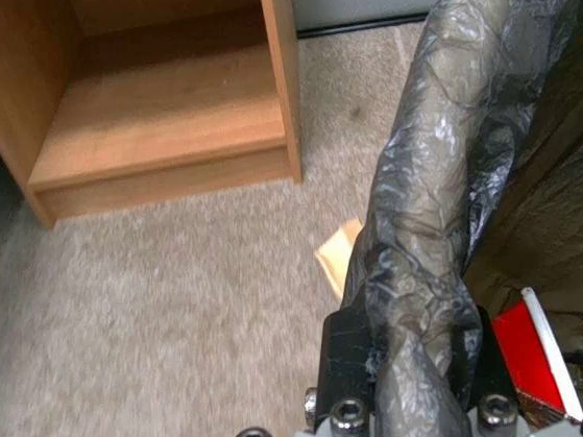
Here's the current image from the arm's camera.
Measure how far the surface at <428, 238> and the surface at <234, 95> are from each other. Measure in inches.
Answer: Around 27.6 in.
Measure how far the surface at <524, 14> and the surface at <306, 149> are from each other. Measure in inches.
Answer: Around 26.2 in.
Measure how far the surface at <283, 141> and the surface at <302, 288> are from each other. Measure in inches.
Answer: Around 6.6 in.
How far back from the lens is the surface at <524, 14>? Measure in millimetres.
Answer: Around 134 mm.
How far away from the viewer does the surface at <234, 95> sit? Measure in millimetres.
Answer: Around 792 mm.
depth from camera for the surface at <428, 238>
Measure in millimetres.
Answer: Around 116 mm.
